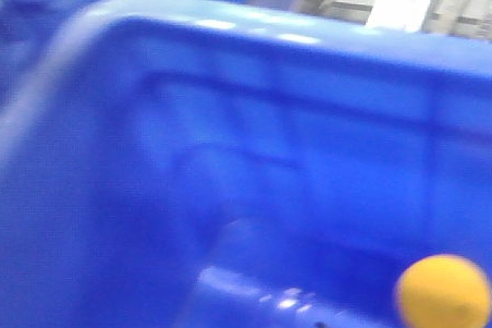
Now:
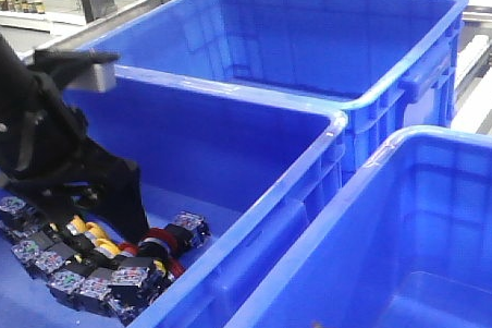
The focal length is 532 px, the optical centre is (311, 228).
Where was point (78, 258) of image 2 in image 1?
out of view
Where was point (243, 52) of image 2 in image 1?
out of view
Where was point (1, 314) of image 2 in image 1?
out of view
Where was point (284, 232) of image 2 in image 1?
out of view
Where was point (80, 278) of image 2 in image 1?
out of view
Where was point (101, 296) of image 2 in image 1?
out of view
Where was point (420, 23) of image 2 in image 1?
out of view
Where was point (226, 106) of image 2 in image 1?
out of view
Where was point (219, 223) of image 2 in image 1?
out of view
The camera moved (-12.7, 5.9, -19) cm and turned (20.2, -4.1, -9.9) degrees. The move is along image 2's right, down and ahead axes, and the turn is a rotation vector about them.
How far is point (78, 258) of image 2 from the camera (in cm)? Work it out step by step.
In image 1: out of view, so can't triangulate
Estimated depth ≈ 53.7 cm
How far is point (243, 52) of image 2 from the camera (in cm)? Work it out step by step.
In image 1: out of view, so can't triangulate
Estimated depth ≈ 80.2 cm
